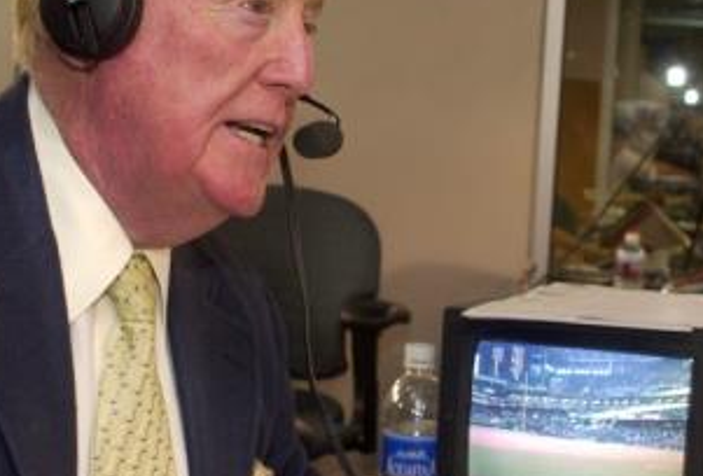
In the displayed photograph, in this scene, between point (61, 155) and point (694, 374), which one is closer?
point (61, 155)

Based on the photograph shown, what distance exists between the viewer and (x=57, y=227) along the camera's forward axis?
3.30ft

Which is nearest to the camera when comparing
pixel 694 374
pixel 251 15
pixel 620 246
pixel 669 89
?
pixel 251 15

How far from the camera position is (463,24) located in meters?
3.17

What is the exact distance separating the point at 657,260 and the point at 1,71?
178cm

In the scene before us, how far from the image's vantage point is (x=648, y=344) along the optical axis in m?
1.27

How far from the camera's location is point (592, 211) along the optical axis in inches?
132

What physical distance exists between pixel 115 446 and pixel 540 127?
7.58 ft

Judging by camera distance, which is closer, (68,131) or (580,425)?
(68,131)

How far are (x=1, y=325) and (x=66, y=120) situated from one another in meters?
0.21

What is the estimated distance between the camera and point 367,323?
262 cm

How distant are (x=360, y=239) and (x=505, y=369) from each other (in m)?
1.40

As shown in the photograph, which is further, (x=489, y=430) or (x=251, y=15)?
(x=489, y=430)

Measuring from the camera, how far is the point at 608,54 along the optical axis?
3414 millimetres

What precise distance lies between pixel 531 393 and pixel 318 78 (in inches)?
78.8

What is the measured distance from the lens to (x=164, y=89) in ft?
3.31

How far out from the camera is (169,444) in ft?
3.43

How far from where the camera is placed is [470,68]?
10.4 ft

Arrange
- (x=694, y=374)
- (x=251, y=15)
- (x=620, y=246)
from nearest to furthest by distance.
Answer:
(x=251, y=15)
(x=694, y=374)
(x=620, y=246)

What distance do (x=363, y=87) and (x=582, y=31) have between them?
59cm

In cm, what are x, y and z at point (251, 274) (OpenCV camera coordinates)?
(-10, 4, 128)

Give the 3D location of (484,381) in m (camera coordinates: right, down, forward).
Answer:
(0.14, 0.15, 1.34)

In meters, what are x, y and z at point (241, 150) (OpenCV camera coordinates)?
(-0.09, -0.07, 1.03)
